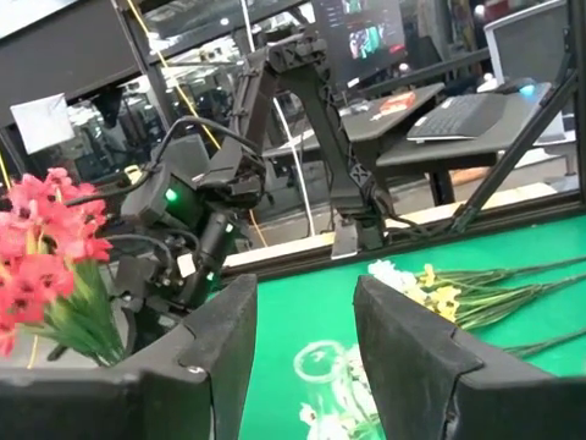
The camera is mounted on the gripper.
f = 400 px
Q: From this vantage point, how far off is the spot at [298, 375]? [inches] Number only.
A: 12.5
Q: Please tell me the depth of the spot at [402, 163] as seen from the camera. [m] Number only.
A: 1.056
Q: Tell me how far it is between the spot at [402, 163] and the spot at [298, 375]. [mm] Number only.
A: 837
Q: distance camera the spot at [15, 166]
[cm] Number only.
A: 338.7
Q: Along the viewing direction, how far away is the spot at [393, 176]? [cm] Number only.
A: 108.8
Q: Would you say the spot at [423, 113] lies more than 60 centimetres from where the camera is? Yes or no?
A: Yes.
